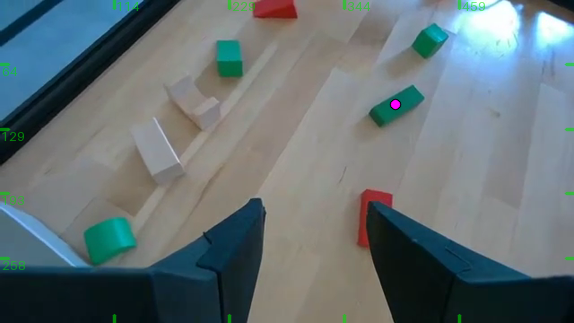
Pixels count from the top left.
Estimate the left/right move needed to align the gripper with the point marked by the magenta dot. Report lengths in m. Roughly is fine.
right by 0.13

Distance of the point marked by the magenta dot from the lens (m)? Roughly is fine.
0.38

